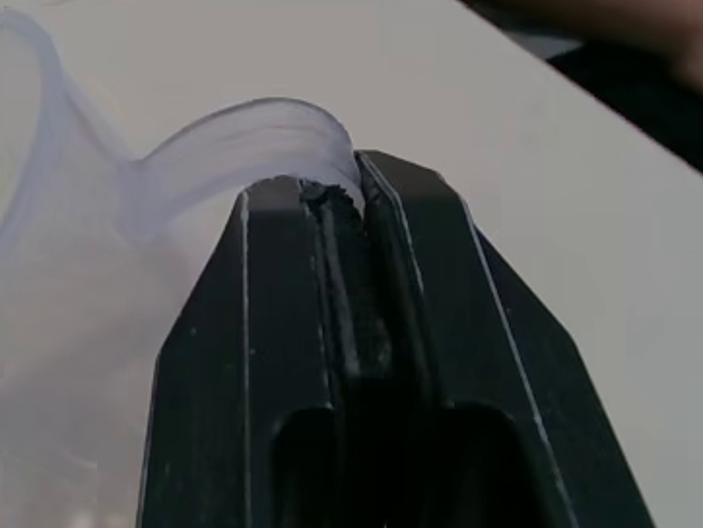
farther object (the point at (678, 78) | the point at (507, 363)):
The point at (678, 78).
lens-to-point at (628, 8) distance:
51.9 centimeters.
the point at (628, 8)–the point at (507, 363) distance:
51.8 centimeters.
est. distance the point at (393, 356) to the point at (678, 78):
54.9 centimeters.
true distance the point at (383, 305) to the point at (688, 49):
54.0 centimeters.
measured depth of the point at (688, 49):
53.6 centimeters.
depth at the point at (393, 356):
6.4 centimeters.
